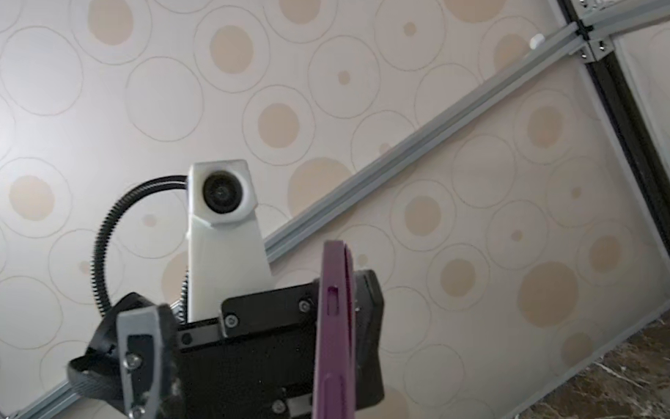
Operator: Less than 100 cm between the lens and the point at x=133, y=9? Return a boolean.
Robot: True
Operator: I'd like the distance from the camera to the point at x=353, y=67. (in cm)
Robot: Approximately 71.4 cm.
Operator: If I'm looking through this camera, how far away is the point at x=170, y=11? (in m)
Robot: Depth: 0.677 m.
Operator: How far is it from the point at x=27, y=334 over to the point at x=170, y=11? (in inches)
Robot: Best guess: 18.7 in.
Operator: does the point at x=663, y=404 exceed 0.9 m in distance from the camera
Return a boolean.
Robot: False
